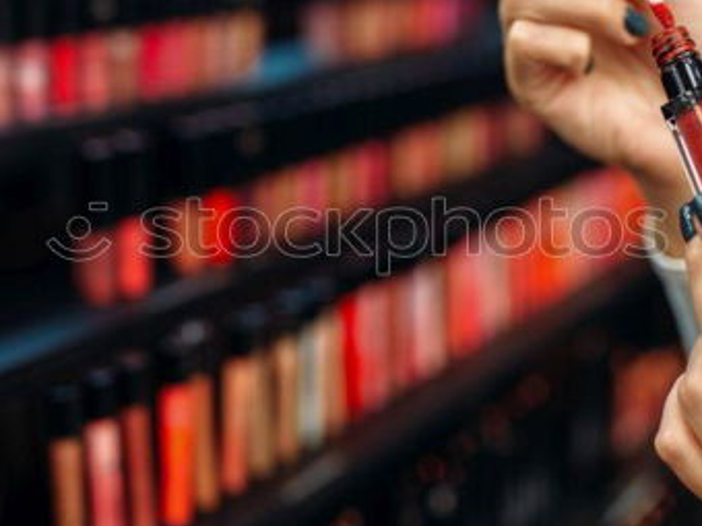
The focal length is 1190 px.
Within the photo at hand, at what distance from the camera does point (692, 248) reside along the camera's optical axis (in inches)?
17.2

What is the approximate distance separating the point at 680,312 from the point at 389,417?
20.7 inches

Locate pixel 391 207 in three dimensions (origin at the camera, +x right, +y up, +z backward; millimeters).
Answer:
(42, 58, -1246)

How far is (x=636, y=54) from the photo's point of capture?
0.65 metres

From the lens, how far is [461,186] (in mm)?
1382

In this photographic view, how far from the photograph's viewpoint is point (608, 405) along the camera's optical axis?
5.61 feet

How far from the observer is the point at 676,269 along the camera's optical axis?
2.06ft

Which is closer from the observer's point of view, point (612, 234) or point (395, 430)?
point (395, 430)

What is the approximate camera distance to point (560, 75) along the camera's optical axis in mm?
649

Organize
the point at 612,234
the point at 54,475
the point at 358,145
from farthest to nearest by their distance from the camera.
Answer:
the point at 612,234
the point at 358,145
the point at 54,475

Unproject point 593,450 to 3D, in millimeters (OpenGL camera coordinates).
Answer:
(336, -260, -1657)

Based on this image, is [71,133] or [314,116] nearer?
[71,133]

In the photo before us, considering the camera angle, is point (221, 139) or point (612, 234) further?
point (612, 234)

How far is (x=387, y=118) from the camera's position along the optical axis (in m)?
1.23

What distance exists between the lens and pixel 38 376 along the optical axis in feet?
2.72

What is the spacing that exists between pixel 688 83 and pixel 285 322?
1.98ft

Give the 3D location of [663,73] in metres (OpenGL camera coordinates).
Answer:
(0.13, 0.08, -0.48)

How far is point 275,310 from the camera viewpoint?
1.03m

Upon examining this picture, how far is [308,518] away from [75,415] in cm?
28

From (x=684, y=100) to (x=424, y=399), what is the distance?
2.55 ft

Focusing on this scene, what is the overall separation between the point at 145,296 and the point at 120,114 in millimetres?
146

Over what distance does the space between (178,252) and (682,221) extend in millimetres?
600

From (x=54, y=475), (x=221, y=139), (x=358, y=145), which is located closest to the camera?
(x=54, y=475)
